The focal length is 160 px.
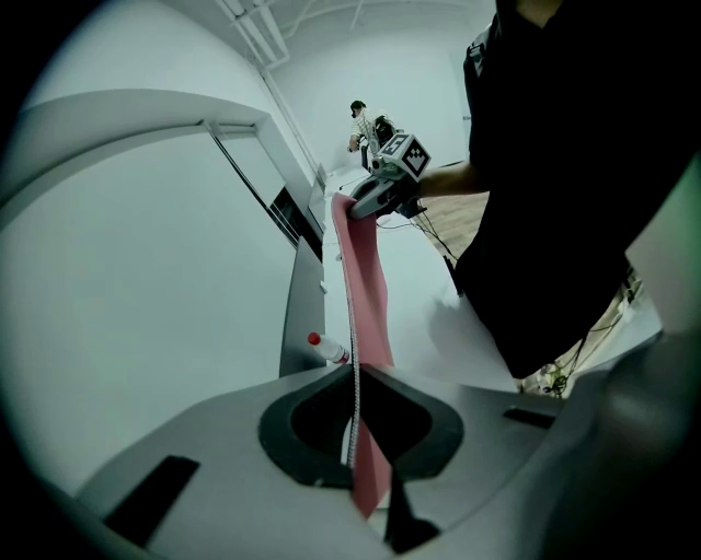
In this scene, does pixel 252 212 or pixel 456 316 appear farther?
pixel 252 212

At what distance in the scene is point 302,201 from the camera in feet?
5.307

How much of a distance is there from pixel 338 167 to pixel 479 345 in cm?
275.3

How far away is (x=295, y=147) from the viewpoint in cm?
142.8

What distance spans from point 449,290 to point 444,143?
3.080 metres

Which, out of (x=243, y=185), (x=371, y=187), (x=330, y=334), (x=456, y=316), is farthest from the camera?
(x=243, y=185)

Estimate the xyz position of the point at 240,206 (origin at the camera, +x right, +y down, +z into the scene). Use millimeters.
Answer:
(-551, -354, 683)

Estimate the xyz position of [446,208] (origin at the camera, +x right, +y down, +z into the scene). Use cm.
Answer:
(124.9, -93.0, 193.6)

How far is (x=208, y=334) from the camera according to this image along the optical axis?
1.193 feet

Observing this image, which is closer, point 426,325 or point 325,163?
point 426,325

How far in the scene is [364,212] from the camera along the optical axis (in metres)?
0.303

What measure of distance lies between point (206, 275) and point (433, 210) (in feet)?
7.775

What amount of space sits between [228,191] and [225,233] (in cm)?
25.3

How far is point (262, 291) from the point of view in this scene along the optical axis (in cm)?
66.0

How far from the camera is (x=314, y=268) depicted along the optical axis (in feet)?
2.571

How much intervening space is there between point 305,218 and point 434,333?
1655 mm

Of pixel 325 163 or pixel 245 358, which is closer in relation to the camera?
pixel 245 358

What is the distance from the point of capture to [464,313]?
51.0 cm

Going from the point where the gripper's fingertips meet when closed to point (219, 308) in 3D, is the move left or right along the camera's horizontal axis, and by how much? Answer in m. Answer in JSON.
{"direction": "left", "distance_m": 0.424}

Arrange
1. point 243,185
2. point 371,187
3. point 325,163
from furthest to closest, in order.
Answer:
point 325,163 → point 243,185 → point 371,187

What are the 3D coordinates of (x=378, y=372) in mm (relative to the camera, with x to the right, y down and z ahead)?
(15, 56, 90)

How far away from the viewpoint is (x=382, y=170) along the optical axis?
0.305 meters

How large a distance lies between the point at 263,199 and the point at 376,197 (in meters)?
0.990

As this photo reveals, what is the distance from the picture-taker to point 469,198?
1915 mm

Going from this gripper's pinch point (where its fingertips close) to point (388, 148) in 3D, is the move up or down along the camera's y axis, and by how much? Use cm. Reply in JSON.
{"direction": "up", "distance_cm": 32.5}

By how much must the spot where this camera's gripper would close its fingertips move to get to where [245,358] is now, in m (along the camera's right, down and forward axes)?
(-0.354, 0.208, 0.340)

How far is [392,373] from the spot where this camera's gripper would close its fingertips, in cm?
2.9
